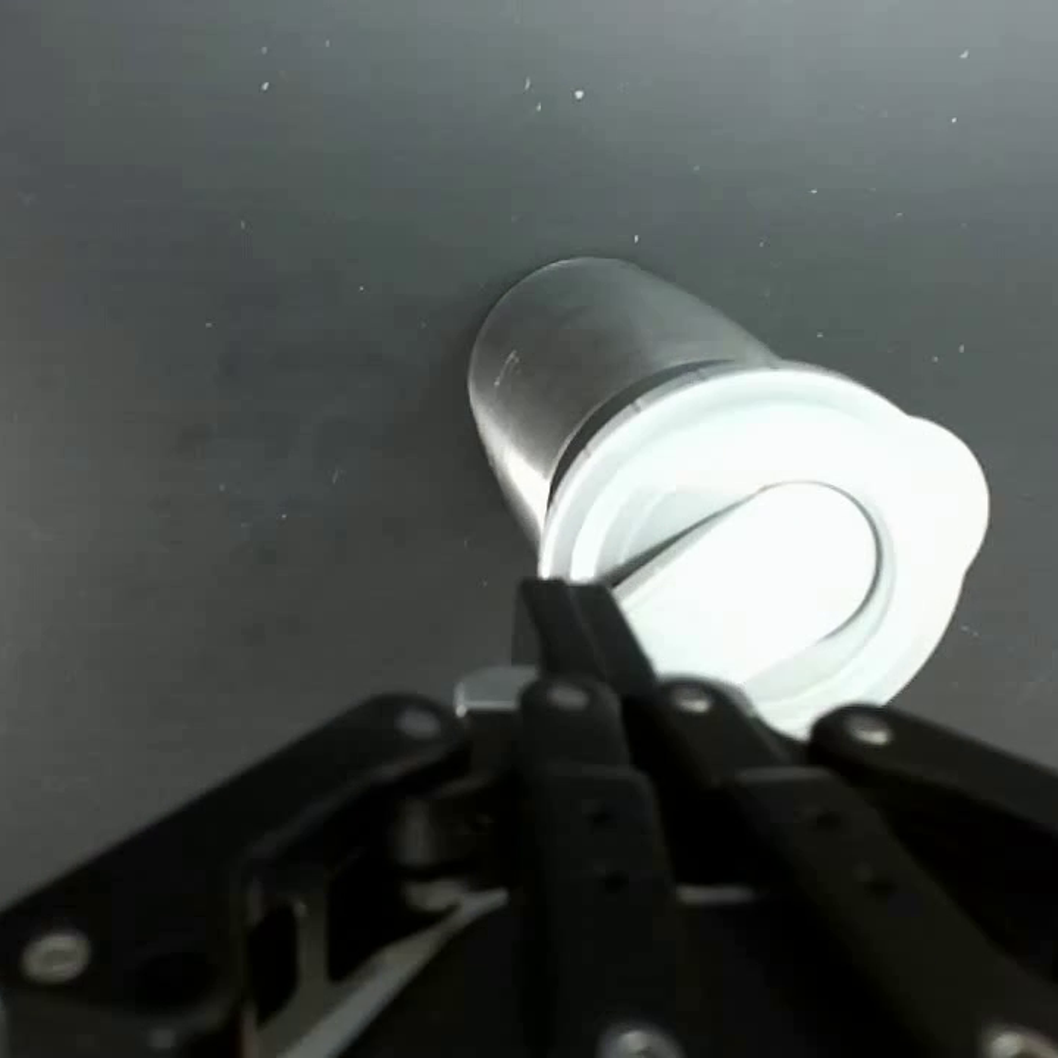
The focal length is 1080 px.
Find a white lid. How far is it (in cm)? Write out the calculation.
Position in the image: (798, 619)
Edges: (584, 447), (950, 617)
Size in pixels = √((950 - 584)² + (617 - 447)²) = 404 px
True size ≈ 8.4 cm
Distance from the camera = focal length × true size / size in pixels = 1080 × 8.4 / 404 = 22.5 cm
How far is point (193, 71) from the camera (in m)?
0.42
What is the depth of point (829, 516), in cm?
22.1
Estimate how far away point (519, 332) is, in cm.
38.2
